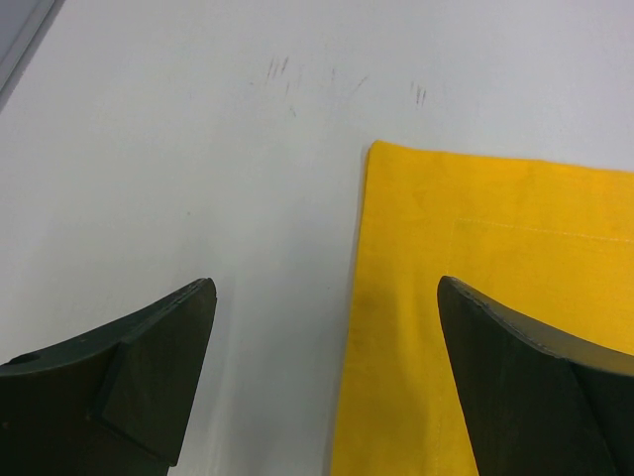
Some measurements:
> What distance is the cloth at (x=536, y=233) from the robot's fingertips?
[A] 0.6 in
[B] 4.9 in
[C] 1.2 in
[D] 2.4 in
[B] 4.9 in
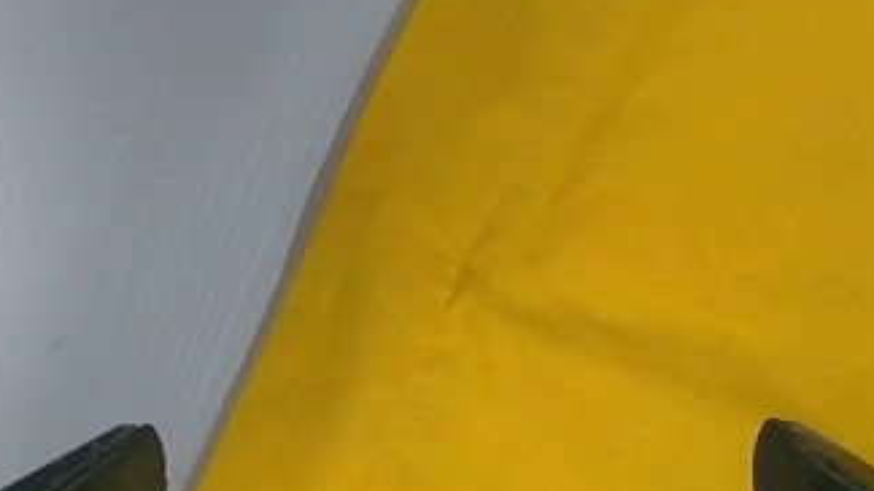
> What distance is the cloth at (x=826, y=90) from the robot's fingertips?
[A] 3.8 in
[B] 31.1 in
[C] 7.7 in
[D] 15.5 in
[C] 7.7 in
